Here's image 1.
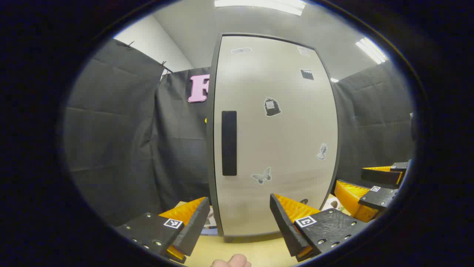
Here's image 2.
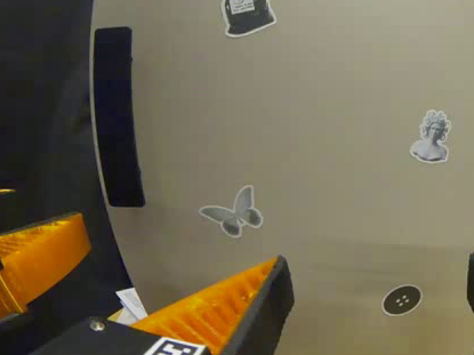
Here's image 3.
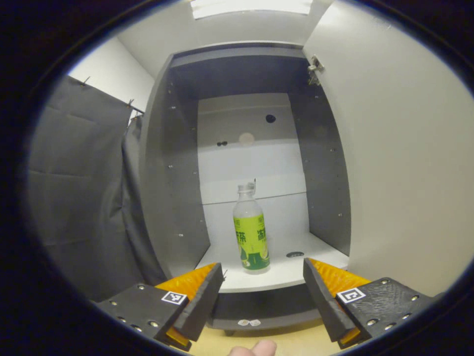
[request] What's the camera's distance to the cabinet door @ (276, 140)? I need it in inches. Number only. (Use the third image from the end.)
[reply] 10.6
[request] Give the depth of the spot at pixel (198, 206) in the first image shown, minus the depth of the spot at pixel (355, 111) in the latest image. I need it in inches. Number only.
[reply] -3.2
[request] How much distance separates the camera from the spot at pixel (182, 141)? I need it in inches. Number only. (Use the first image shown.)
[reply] 36.1
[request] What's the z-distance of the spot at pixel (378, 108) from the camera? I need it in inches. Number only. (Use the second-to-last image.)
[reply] 10.7
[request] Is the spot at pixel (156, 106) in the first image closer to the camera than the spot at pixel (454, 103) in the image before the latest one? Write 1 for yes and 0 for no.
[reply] 0
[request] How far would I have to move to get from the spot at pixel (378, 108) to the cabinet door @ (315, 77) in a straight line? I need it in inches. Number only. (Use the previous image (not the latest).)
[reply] 2.3
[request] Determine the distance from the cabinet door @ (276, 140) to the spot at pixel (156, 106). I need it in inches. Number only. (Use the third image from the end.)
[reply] 45.4
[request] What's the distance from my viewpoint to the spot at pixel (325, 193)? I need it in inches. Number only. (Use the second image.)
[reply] 11.6
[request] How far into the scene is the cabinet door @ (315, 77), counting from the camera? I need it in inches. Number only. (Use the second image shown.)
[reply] 10.5
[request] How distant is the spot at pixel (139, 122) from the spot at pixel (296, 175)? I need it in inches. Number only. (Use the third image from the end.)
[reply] 45.9
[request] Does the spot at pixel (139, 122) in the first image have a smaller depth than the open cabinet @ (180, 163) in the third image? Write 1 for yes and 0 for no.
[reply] 0
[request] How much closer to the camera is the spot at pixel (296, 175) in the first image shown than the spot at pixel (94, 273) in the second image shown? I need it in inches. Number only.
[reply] 27.7
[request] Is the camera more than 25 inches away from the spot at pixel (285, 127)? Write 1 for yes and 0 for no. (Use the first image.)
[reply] 0
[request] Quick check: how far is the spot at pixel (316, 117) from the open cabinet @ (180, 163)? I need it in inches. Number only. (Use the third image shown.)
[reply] 15.2
